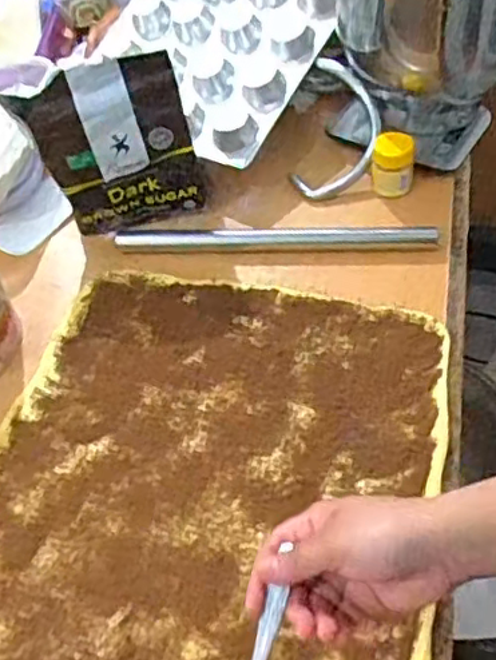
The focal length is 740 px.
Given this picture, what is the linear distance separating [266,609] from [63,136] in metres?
0.489

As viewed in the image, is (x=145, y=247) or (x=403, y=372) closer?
(x=403, y=372)

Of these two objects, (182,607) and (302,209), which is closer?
(182,607)

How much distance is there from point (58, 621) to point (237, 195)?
0.470 metres

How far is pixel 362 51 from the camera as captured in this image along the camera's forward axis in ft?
2.709

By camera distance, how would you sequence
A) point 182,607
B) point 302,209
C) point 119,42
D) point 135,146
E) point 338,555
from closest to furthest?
point 338,555 < point 182,607 < point 135,146 < point 302,209 < point 119,42

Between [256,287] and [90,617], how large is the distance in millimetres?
348

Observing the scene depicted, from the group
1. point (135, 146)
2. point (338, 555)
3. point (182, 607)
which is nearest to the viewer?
point (338, 555)

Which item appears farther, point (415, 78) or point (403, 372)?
point (415, 78)

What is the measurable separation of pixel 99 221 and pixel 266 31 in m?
0.313

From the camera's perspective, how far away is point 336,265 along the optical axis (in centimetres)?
77.5

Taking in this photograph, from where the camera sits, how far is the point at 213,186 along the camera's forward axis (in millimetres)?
812

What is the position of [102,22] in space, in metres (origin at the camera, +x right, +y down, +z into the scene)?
(-0.202, -0.427, 1.011)

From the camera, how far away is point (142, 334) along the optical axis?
2.426ft

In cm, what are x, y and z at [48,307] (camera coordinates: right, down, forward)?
(-21.2, -2.4, 79.0)

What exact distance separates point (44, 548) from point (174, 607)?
12.0 centimetres

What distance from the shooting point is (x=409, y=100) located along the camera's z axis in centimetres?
82.0

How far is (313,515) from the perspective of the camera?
460mm

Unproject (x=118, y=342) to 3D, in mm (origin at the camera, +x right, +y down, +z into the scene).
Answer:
(-128, 12, 736)

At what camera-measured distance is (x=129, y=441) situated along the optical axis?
2.188 ft

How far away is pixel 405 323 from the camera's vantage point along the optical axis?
2.357 feet

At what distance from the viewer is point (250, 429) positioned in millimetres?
663

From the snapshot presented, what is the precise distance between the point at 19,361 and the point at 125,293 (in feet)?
0.414
